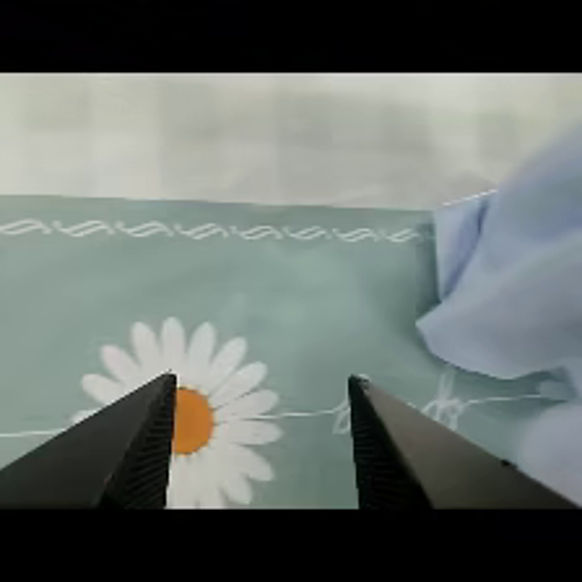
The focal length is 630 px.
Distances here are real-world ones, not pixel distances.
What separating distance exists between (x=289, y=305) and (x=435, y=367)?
0.110 metres

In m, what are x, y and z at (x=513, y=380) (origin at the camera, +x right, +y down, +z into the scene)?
(0.169, 0.055, 0.435)

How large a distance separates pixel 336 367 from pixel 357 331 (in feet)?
0.093

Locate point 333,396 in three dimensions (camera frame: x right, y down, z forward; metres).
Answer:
(0.039, 0.059, 0.390)

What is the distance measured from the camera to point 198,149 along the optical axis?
391mm

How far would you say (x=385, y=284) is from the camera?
0.417 m

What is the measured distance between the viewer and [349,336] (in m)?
0.401

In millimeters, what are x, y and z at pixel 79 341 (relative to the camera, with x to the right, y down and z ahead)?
(-107, 23, 347)

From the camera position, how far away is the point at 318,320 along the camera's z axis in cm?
39.6

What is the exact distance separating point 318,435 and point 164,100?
22.9cm

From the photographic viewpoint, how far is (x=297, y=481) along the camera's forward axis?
1.224ft

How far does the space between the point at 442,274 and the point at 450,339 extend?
0.046m

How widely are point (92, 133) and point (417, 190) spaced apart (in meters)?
0.221

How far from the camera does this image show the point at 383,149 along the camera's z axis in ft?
1.430

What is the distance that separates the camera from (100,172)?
369 mm

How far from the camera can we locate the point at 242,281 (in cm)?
38.4

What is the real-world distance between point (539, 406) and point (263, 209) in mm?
238

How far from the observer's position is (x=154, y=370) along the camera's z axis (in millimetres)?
357
